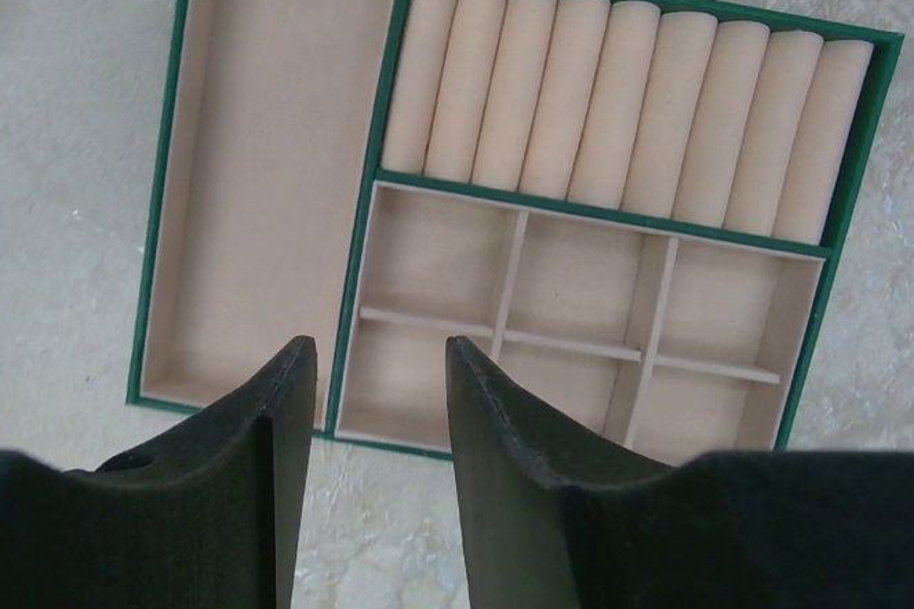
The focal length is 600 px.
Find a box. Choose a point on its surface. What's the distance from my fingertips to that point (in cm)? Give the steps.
Where the fingertips would meet: at (379, 349), depth ≈ 15.0 cm
Box: at (644, 316), depth ≈ 20.0 cm
Ahead = object depth - fingertip depth = 20.0 - 15.0 = 5.0 cm
Right of the fingertips ≈ 8.8 cm
Down from the fingertips ≈ -0.6 cm
Distance = √(ahead² + right² + down²) = √(5.0² + 8.8² + (-0.6)²) = 10.1 cm
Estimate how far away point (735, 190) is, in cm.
18.6
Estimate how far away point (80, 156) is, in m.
0.208
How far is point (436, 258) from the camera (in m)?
0.209
